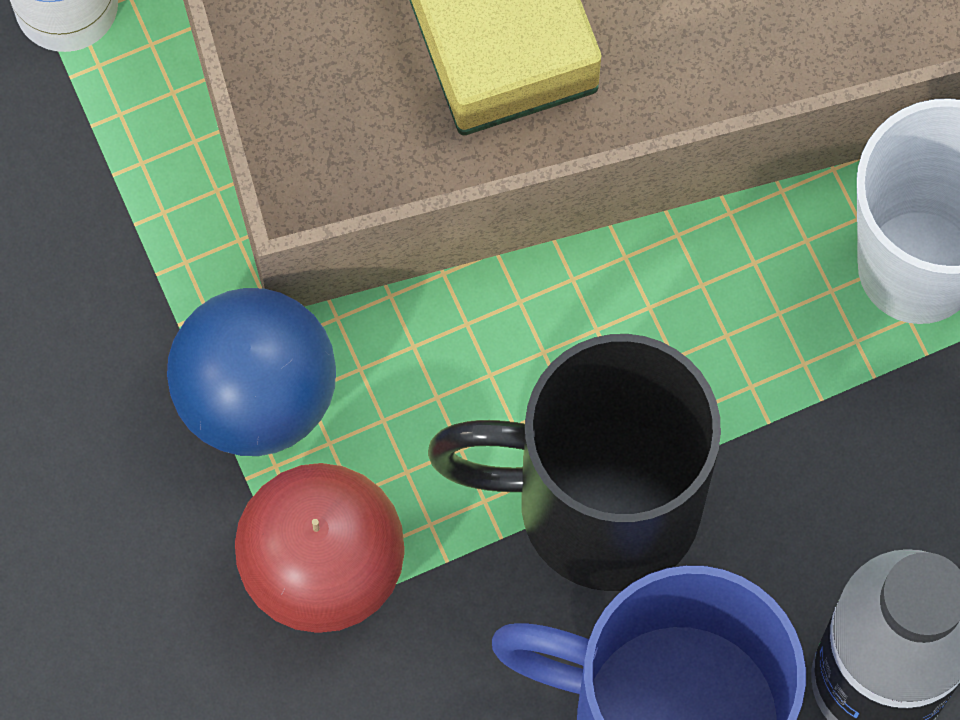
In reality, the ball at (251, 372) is 0.07 meters wide.
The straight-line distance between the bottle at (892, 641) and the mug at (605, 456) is 0.19 meters.
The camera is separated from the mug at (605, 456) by 1.37 meters.
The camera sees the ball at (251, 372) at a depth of 1.32 meters.
